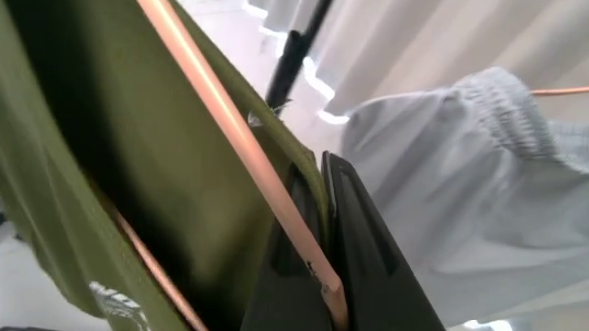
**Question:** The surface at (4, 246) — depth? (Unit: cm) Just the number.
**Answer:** 92.0

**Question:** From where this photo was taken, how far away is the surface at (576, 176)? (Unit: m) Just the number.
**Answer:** 0.349

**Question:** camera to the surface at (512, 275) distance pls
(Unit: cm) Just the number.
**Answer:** 53.1

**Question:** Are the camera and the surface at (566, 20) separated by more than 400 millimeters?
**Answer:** Yes

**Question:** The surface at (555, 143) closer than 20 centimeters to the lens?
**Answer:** No

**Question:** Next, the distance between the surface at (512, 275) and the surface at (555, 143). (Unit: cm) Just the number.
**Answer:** 32.7

